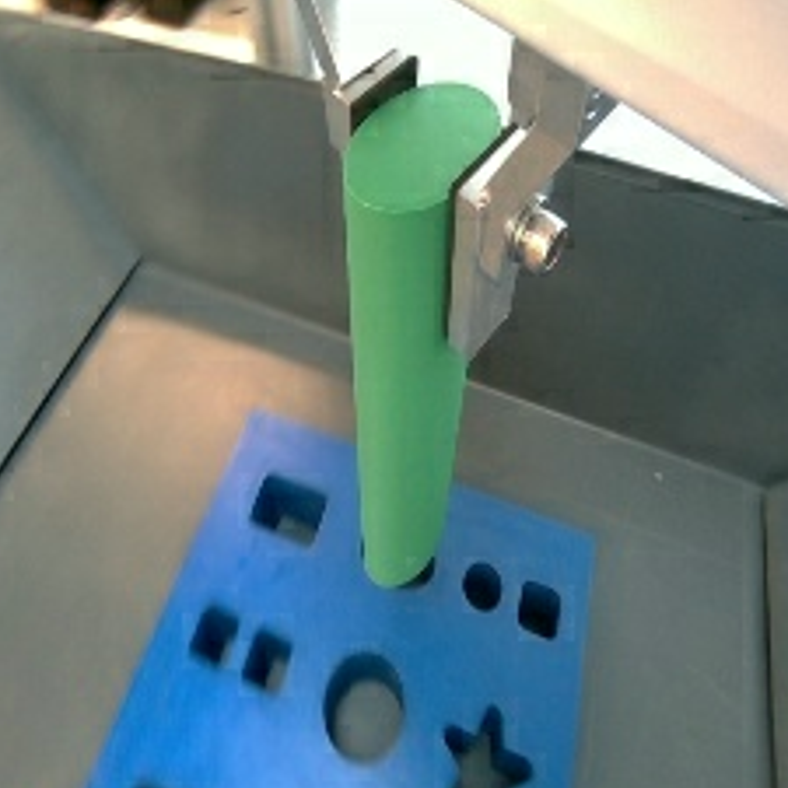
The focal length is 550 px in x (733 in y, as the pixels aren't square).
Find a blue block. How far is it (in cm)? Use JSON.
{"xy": [225, 726], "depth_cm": 27.9}
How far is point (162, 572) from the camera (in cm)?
36.7
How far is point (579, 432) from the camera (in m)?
0.417
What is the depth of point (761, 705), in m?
0.329
